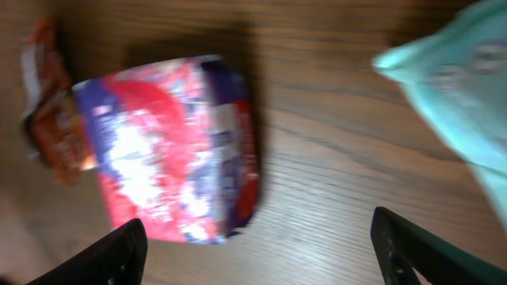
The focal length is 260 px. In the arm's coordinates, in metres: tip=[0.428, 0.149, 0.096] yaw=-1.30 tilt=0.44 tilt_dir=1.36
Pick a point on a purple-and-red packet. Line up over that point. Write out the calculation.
Purple-and-red packet: pixel (171, 150)
Where the gripper would land: (307, 159)
Offset right in the image ~ -0.073 m
Offset up in the image ~ 0.013 m
Image right, in the arm's axes = (cos(yaw), sin(yaw)) = (cos(-1.30), sin(-1.30)) = (0.267, -0.964)
Image up, in the arm's axes = (-sin(yaw), cos(yaw)) = (0.964, 0.267)
Move = offset right * image right + offset up * image up = -0.073 * (0.267, -0.964) + 0.013 * (0.964, 0.267) = (-0.007, 0.074) m
Target = tip + move = (0.428, 0.149) + (-0.007, 0.074) = (0.421, 0.223) m
Distance to move = sqrt((-0.007)**2 + 0.074**2) = 0.074 m
Lined up before the move (within 0.02 m)? 0.074 >= 0.02, so no
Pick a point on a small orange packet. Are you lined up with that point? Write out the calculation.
Small orange packet: pixel (51, 119)
Where the gripper would land: (307, 159)
Offset right in the image ~ -0.229 m
Offset up in the image ~ 0.022 m
Image right, in the arm's axes = (cos(yaw), sin(yaw)) = (cos(-1.30), sin(-1.30)) = (0.267, -0.964)
Image up, in the arm's axes = (-sin(yaw), cos(yaw)) = (0.964, 0.267)
Move = offset right * image right + offset up * image up = -0.229 * (0.267, -0.964) + 0.022 * (0.964, 0.267) = (-0.040, 0.227) m
Target = tip + move = (0.428, 0.149) + (-0.040, 0.227) = (0.388, 0.376) m
Distance to move = sqrt((-0.040)**2 + 0.227**2) = 0.230 m
Lined up (within 0.02 m)? 0.230 >= 0.02, so no
